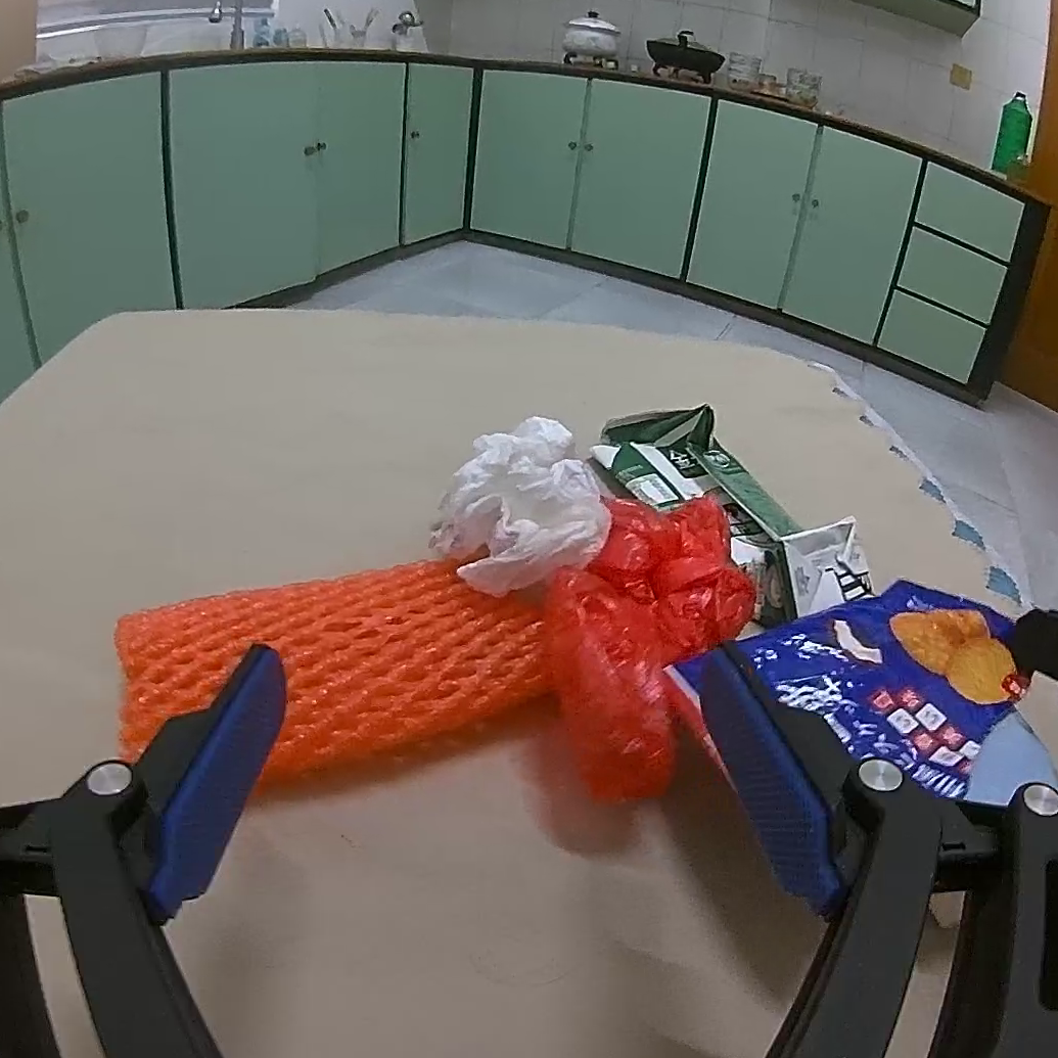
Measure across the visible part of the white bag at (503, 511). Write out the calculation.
Real size ≈ 6.0 cm
Edge pixels: (430, 540), (594, 476)
Apparent size = √((594 - 430)² + (540 - 476)²) = 176 px
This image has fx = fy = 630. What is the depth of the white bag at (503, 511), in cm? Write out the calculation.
Depth = focal length · real size / apparent size = 630 · 6.0 / 176 = 21.5 cm
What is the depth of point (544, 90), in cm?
197.0
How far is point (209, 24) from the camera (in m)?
1.361
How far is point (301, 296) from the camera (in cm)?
182.2
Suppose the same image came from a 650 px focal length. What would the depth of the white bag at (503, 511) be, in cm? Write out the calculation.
Depth = focal length · real size / apparent size = 650 · 6.0 / 176 = 22.2 cm
